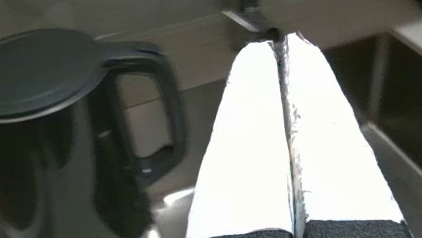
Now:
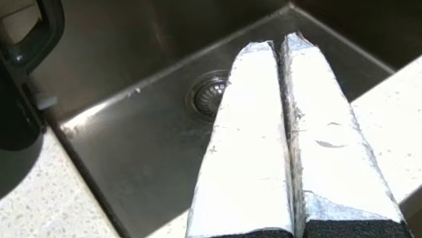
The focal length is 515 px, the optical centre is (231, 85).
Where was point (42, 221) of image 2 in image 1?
out of view
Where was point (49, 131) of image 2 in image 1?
[154, 229]
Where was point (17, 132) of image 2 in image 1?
[131, 223]
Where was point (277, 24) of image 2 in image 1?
hidden
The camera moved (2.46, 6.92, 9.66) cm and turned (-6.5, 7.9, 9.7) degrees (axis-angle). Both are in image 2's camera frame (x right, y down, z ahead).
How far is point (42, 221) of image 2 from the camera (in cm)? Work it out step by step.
Same point in image 1: out of view, so can't triangulate
Depth: about 39.8 cm
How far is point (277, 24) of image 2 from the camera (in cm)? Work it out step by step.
Same point in image 1: hidden, so can't triangulate
Depth: about 89.7 cm
